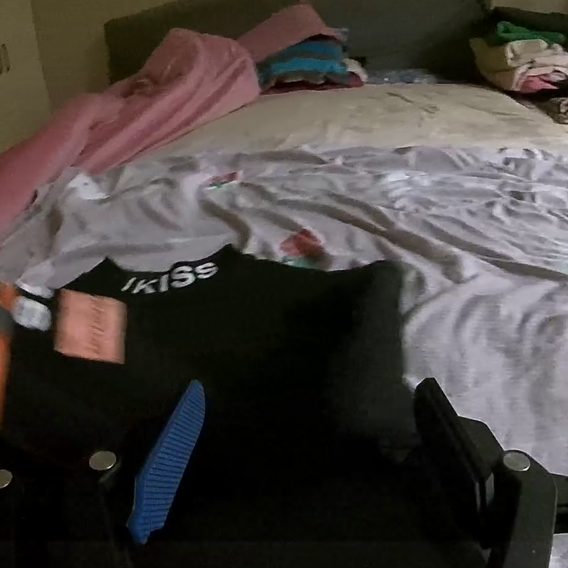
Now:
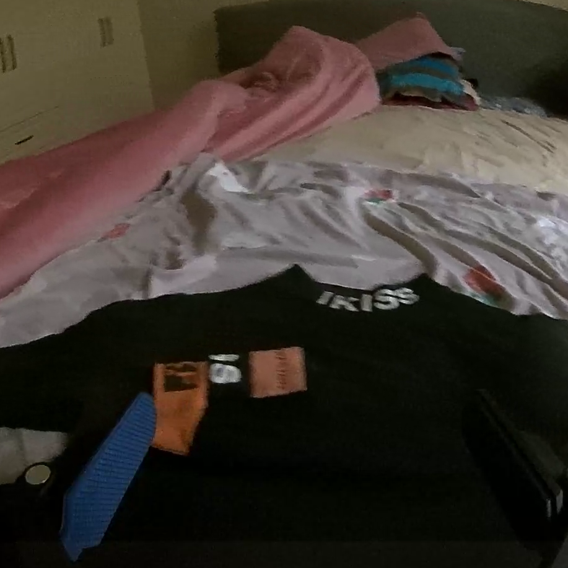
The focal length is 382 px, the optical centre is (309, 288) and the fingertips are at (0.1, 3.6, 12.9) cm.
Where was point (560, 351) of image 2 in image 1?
[384, 304]
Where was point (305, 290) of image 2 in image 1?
[112, 279]
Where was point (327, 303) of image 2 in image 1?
[130, 289]
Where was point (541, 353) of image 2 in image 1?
[363, 310]
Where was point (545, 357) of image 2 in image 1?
[368, 313]
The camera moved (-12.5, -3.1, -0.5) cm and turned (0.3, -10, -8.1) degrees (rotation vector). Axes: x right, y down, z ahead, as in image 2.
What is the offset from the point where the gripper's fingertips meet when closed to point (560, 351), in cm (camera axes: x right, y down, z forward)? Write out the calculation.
In image 1: (384, 304)
Lens distortion: too large to triangulate
Depth by eye ≈ 27.1 cm
Right of the camera ≈ 21.5 cm
Down from the camera ≈ 5.4 cm
From the fingertips = (right, down, depth) - fingertips = (21.5, 5.4, 27.1) - (0.1, 3.6, 12.9) = (21.4, 1.8, 14.2) cm
Is that point where the fingertips would close? no
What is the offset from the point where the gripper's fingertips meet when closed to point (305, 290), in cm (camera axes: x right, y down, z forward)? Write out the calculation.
In image 1: (112, 279)
Lens distortion: too large to triangulate
Depth by eye ≈ 37.2 cm
Right of the camera = (x - centre x) * depth / focal length = (305 - 309) * 37.2 / 382 = -0.4 cm
Down from the camera = (y - centre y) * depth / focal length = (290 - 288) * 37.2 / 382 = 0.2 cm
From the fingertips = (right, down, depth) - fingertips = (-0.4, 0.2, 37.2) - (0.1, 3.6, 12.9) = (-0.5, -3.4, 24.3) cm
Is that point where the fingertips would close? no
